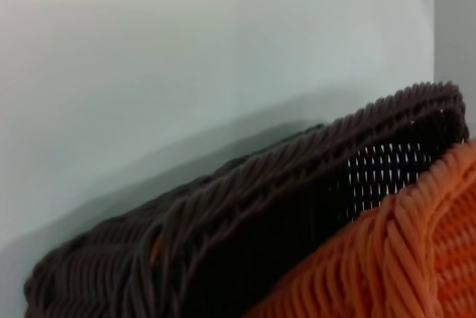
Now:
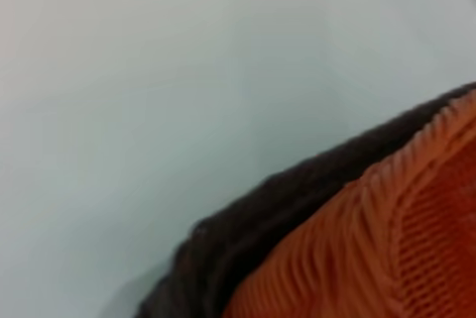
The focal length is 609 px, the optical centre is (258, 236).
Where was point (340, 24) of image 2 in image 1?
[330, 21]
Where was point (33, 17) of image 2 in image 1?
out of view
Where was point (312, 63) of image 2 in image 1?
[301, 54]
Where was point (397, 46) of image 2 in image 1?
[365, 53]
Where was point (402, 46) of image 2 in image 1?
[369, 54]
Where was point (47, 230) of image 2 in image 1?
[49, 186]
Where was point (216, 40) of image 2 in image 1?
[232, 13]
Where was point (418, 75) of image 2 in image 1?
[374, 83]
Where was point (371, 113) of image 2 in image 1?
[334, 113]
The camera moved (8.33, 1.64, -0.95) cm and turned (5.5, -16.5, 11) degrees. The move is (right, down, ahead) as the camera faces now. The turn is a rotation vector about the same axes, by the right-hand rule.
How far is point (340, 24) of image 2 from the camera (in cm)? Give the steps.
Match in image 1: (330, 21)
Lens distortion: small
Corrected for the turn = (330, 21) rotated by (-5.5, 16.5, -11) degrees = (473, 45)
Shift in x = 473 - 340 = 133 px
Pixels from centre = 473 - 258 = 215 px
Depth = (focal length · move right - pixels from centre · move ahead) / shift = (609 · 8.33 - 215 · (-0.95)) / 133 = (5072.97 - (-204.25)) / 133 = 5277.22 / 133 = 39.7 cm
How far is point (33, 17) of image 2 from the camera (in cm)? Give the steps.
Match in image 1: out of view, so can't triangulate
Estimated depth ≈ 27.3 cm
